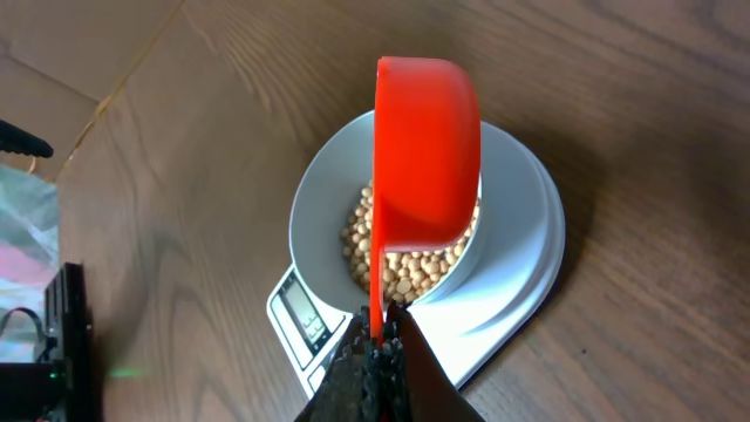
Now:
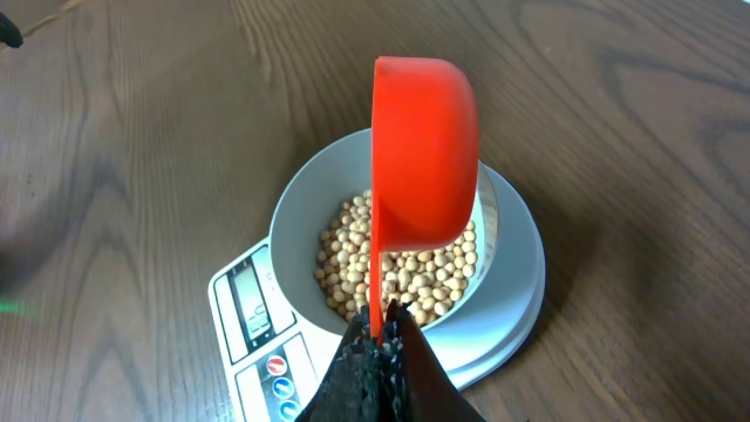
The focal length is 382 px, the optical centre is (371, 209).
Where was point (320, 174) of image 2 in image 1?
[321, 178]
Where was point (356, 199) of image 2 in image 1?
[364, 191]
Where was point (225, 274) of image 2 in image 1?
[277, 294]
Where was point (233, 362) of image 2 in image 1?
[303, 368]
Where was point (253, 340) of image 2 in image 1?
[314, 344]
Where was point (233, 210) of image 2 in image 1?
[271, 236]
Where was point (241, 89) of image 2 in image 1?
[250, 127]
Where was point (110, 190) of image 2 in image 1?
[171, 251]
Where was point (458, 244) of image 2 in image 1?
hidden
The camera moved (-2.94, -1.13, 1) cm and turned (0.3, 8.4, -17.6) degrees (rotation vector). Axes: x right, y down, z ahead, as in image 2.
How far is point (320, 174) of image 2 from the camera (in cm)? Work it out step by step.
In image 1: (321, 178)
Lens distortion: small
With the camera's turn undone = (321, 178) rotated by (-0.3, -8.4, 17.6) degrees = (275, 156)
Disparity in x = 275 - 320 = -45 px
Pixels from centre = 275 - 371 = -96 px
Depth = (focal length * move right - pixels from centre * move ahead) / disparity = (382 * (-2.94) - (-96) * 1) / (-45) = (-1123.08 - (-96)) / (-45) = -1027.08 / (-45) = 22.8 cm
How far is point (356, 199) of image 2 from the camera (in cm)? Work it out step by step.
In image 1: (364, 191)
Lens distortion: small
With the camera's turn undone = (364, 191) rotated by (-0.3, -8.4, 17.6) degrees = (314, 183)
Disparity in x = 314 - 356 = -42 px
Pixels from centre = 314 - 371 = -57 px
Depth = (focal length * move right - pixels from centre * move ahead) / disparity = (382 * (-2.94) - (-57) * 1) / (-42) = (-1123.08 - (-57)) / (-42) = -1066.08 / (-42) = 25.4 cm
